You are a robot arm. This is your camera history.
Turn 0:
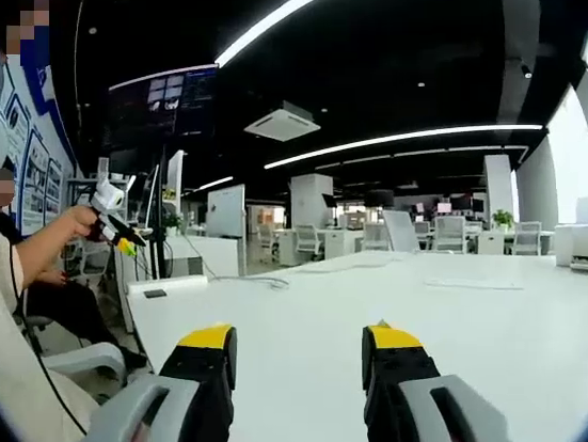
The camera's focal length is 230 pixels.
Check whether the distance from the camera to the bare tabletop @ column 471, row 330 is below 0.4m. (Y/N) Y.
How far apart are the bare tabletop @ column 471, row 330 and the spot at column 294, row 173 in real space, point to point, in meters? About 5.06m.
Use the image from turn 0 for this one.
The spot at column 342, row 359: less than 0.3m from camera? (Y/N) Y.
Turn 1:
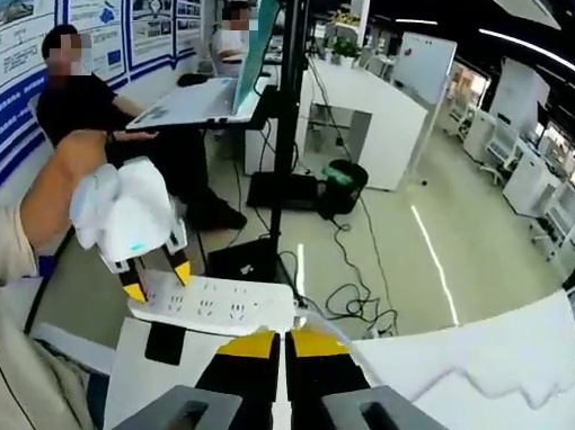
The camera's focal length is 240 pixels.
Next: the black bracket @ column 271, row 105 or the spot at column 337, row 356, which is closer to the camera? The spot at column 337, row 356.
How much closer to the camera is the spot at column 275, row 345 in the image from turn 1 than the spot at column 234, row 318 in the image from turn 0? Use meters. 0.25m.
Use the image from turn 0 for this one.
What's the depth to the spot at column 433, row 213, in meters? About 4.65m.
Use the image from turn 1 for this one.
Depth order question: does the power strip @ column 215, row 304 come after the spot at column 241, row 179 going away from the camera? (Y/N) N.
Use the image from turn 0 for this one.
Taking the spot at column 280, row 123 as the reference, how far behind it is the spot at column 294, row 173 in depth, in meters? About 1.86m.
